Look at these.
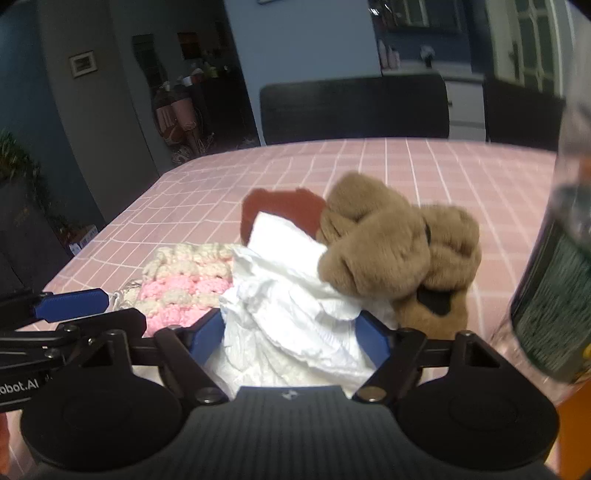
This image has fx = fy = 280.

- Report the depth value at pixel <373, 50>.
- approximately 126.2cm
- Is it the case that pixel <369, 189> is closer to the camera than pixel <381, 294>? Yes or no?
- no
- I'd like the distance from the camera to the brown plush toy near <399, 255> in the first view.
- approximately 11.6cm
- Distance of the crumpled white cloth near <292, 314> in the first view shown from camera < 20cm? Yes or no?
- yes
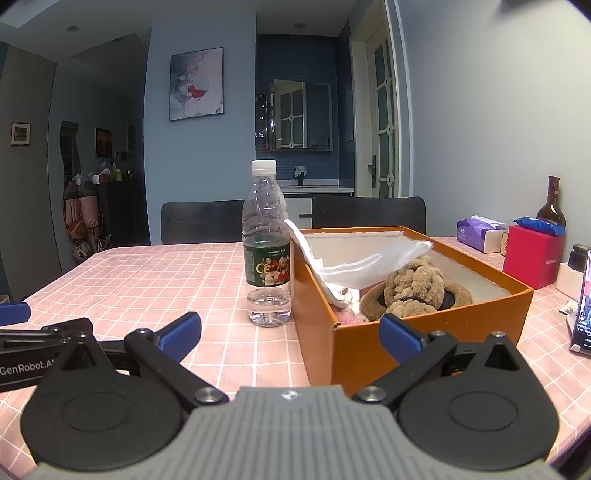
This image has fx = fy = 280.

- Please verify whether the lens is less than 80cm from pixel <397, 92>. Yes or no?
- no
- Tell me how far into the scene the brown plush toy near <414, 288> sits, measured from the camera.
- approximately 25.5cm
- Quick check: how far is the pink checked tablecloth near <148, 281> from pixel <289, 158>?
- approximately 218.0cm
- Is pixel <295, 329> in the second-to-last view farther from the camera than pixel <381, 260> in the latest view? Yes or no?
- no
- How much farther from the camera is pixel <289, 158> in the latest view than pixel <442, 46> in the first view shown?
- 103.6cm
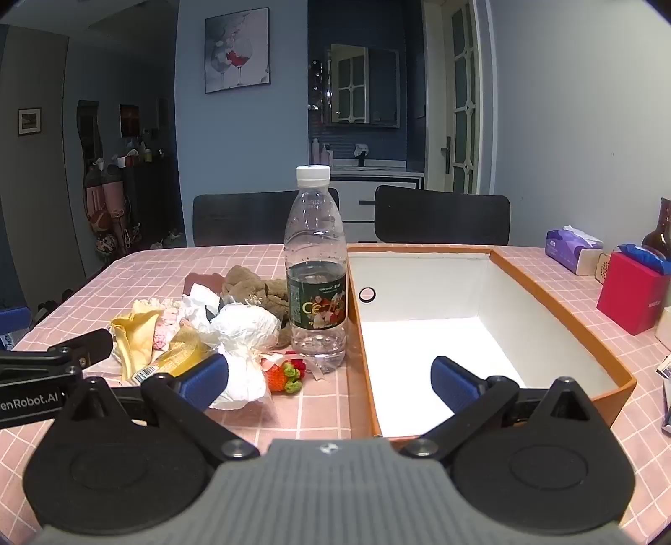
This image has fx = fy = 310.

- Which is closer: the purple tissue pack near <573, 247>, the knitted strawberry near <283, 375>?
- the knitted strawberry
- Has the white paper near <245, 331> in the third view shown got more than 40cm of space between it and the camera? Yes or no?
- no
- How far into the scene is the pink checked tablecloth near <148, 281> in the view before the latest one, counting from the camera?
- approximately 52.2cm
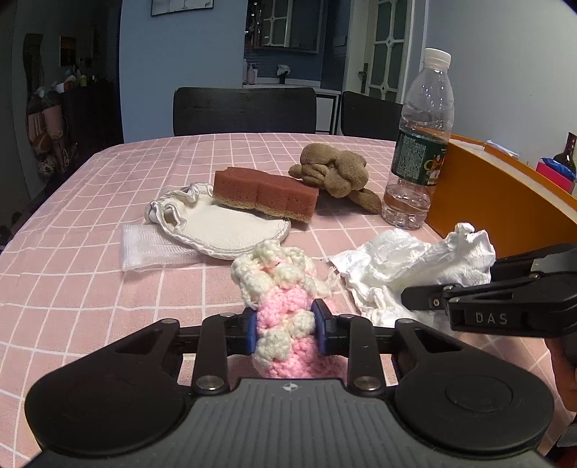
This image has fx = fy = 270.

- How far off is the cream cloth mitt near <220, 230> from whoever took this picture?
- approximately 26.1cm
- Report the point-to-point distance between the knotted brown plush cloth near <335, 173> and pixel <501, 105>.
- approximately 89.5cm
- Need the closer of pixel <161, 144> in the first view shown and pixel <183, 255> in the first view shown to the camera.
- pixel <183, 255> in the first view shown
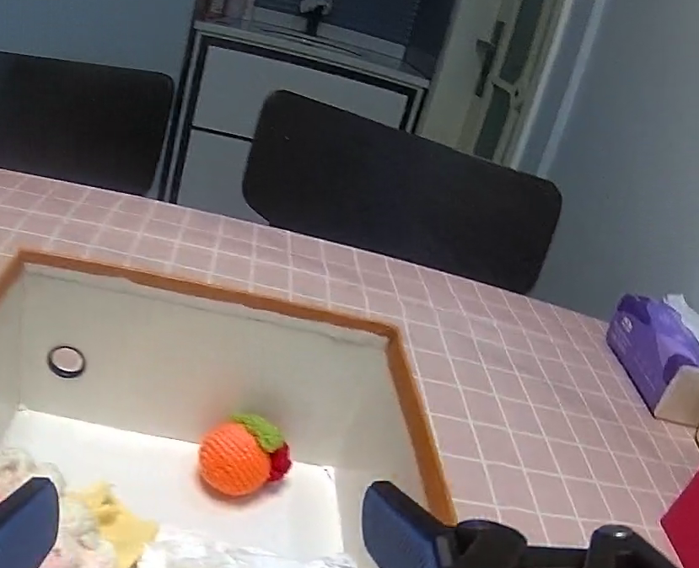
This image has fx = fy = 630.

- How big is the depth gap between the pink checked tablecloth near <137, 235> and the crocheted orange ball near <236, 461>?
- approximately 25.7cm
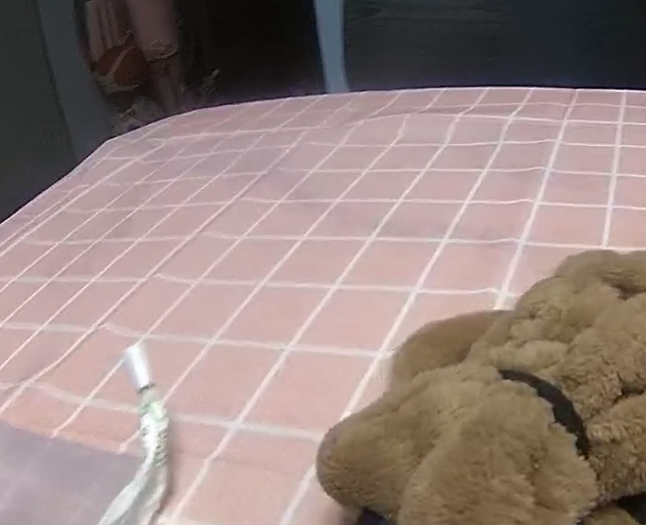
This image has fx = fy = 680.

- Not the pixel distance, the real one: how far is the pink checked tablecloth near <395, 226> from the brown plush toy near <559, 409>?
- approximately 21.8cm
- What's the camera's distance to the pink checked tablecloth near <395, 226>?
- approximately 34.4cm
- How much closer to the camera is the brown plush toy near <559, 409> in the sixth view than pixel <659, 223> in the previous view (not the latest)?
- 68.4cm
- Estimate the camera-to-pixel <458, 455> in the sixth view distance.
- approximately 12.8cm
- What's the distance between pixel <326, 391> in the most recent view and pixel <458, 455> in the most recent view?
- approximately 11.2cm
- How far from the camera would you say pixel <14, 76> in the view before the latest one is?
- approximately 65.2cm
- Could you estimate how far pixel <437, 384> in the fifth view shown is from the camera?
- approximately 52.2cm
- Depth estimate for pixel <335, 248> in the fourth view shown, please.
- approximately 27.0cm
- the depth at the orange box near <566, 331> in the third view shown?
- approximately 23.7cm
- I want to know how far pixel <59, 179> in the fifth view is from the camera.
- approximately 64.1cm
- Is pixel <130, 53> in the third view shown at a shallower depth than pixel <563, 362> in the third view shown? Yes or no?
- no
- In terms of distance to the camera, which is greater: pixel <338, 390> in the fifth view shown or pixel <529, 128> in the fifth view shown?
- pixel <529, 128> in the fifth view shown
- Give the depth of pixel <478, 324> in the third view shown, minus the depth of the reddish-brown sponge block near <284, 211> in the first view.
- 23.3cm
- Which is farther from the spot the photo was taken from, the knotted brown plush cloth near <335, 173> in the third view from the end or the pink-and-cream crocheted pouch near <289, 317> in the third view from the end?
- the knotted brown plush cloth
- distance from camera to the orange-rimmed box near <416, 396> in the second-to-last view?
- approximately 29.5cm
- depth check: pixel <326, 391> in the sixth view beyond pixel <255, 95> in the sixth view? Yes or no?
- no
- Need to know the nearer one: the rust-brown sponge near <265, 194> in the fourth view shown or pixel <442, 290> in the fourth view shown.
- pixel <442, 290> in the fourth view shown
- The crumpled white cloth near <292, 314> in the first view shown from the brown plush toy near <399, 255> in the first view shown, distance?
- approximately 5.9cm
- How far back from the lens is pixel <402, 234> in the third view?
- approximately 83.6cm
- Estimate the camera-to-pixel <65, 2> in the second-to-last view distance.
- approximately 164.4cm
